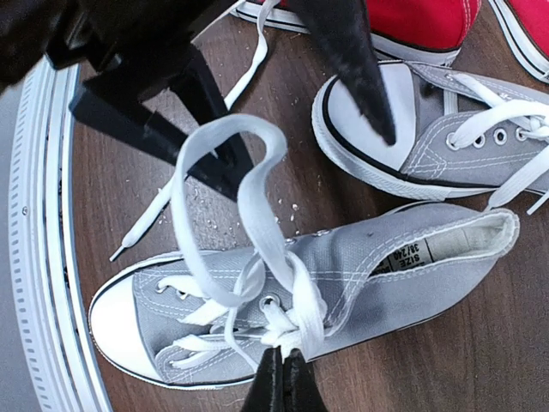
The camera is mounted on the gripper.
The range from the camera to the surface at column 503, row 363 is 13.8 centimeters.
Looking through the camera, the surface at column 457, row 357 is about 14.7 centimeters away.
Checking the surface at column 329, row 399 against the surface at column 74, row 247, the one with less depth is the surface at column 329, row 399.
Seen from the camera, the surface at column 346, row 200 lies at a depth of 18.0 centimeters.
